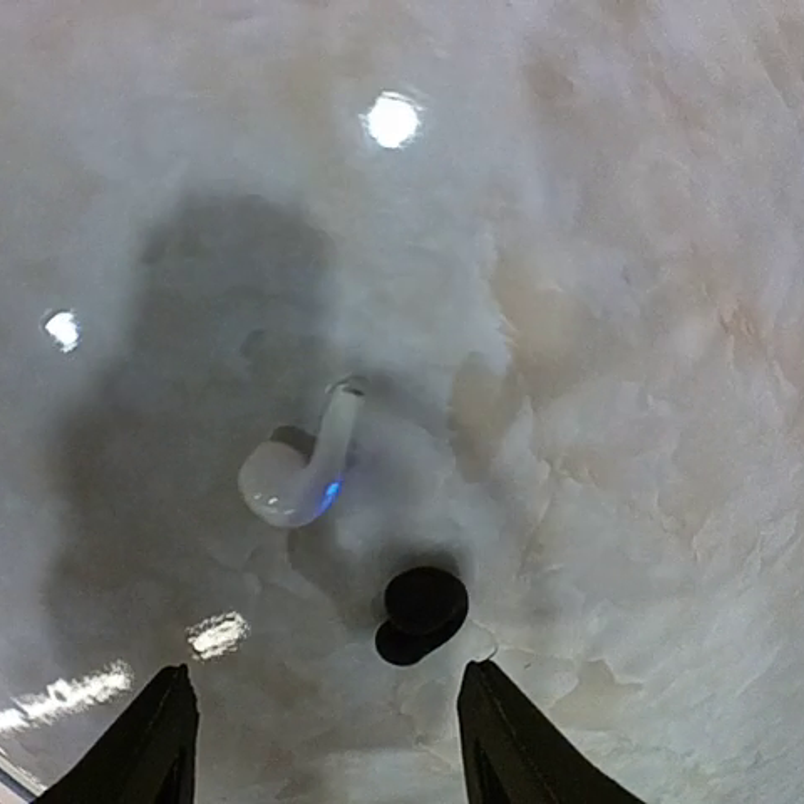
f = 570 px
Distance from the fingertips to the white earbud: 2 in.
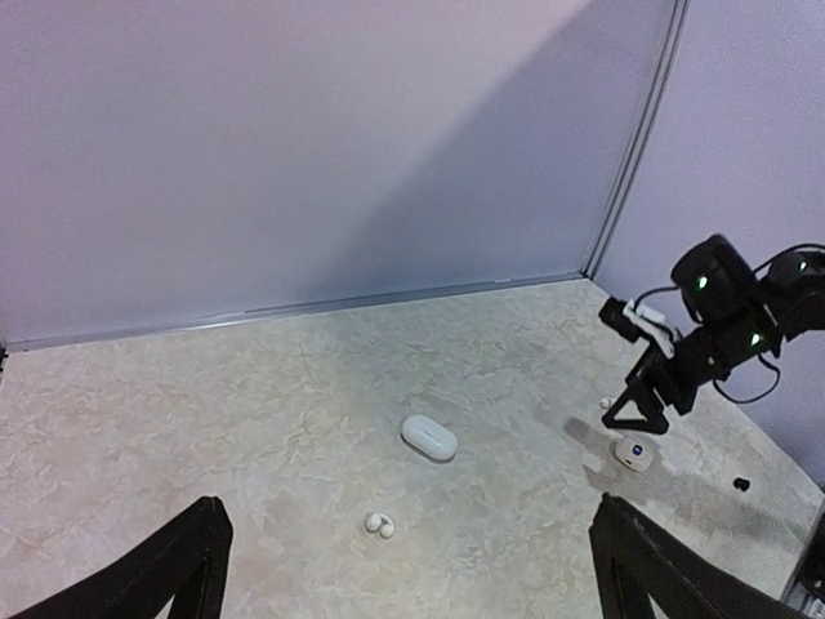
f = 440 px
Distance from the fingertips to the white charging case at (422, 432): 15 in.
